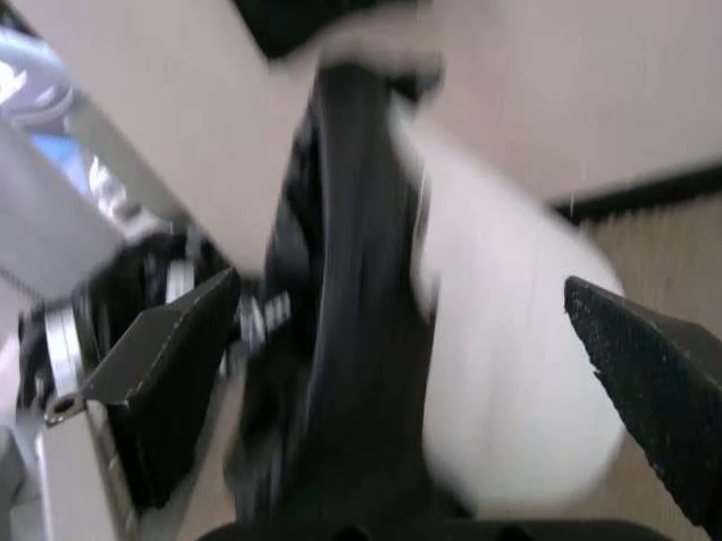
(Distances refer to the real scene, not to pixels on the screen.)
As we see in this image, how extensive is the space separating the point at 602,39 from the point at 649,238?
0.858 ft

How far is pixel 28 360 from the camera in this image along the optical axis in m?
0.692

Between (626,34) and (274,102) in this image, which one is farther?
(274,102)

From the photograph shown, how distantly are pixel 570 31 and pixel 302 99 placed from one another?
384mm

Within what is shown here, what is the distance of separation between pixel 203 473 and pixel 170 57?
64.9 cm

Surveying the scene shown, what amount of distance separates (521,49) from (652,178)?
10.06 inches

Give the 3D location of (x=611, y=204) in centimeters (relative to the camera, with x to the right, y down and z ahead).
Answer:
(39.9, -7.9, 58.8)

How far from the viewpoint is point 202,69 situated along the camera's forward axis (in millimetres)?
617

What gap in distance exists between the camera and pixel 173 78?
25.36 inches

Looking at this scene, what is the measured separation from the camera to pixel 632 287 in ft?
1.803

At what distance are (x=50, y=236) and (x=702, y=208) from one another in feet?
5.313

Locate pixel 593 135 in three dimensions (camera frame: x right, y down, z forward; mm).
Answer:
(330, -144, 526)

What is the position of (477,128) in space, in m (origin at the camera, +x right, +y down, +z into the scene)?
(0.177, -0.163, 0.566)

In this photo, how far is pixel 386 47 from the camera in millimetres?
520

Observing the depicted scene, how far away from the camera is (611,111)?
497mm

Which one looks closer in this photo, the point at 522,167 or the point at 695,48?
the point at 695,48

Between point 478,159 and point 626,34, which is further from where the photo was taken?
point 478,159

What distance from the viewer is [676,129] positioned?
19.22 inches

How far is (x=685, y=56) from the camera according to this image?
1.415ft

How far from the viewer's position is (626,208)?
1.919 ft

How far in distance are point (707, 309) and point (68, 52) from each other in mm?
1061
